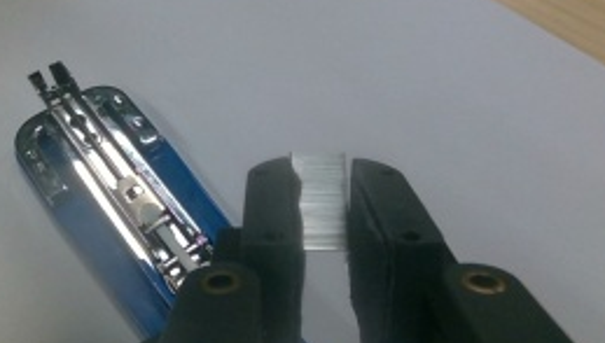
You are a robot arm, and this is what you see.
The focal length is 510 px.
> Q: distance between the spot at (19, 190) and the spot at (185, 80)?
(A) 12.9 inches (B) 6.9 inches (C) 3.7 inches (D) 23.9 inches
C
> What is the Euclidean distance between the spot at (204, 234) and the spot at (155, 15)?
(A) 6.6 inches (B) 13.6 inches
A
> What's the distance from my viewpoint to the spot at (185, 80)?
(A) 10.2 inches (B) 21.3 inches
A
> In this picture, how far from the camera is the spot at (571, 271)?
(A) 8.1 inches (B) 11.6 inches
A
> Distance between the spot at (519, 185) and the spot at (580, 92) please
(A) 2.8 inches (B) 11.7 inches (C) 5.7 inches (D) 1.4 inches
A
